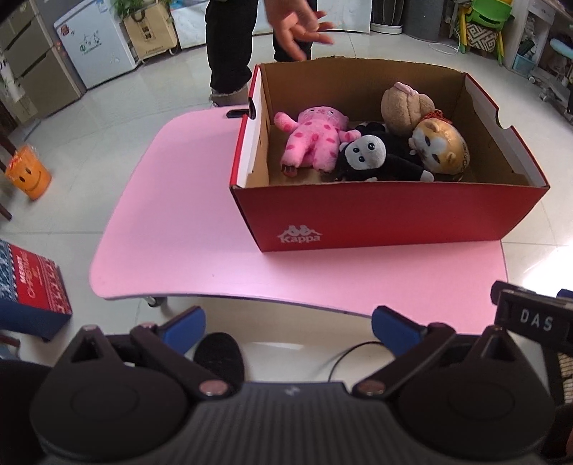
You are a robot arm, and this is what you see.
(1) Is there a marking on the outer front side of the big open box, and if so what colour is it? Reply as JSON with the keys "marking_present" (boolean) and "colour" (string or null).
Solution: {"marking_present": true, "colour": "white"}
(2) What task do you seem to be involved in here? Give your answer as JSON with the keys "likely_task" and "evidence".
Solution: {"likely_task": "picking up soft toys from an open box or putting them into it", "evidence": "an open box holding several plush toys sits on the table in front of the gripper"}
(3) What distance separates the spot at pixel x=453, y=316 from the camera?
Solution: around 24.7 centimetres
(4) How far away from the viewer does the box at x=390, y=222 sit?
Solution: around 24.7 centimetres
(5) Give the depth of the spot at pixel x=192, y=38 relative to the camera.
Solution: around 125.9 centimetres
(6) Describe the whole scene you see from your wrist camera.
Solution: An open red box with several plush toys inside, including a pink one and a black-and-white one, sits on a pink table with rounded corners. Someone in dark trousers stands behind the table with a hand visible above the box, and your black gripper with blue pads shows at the bottom of the view. The surrounding room has a light, shiny tiled floor with assorted items and cables around the edges.
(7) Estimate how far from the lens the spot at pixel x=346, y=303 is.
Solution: around 26.8 centimetres
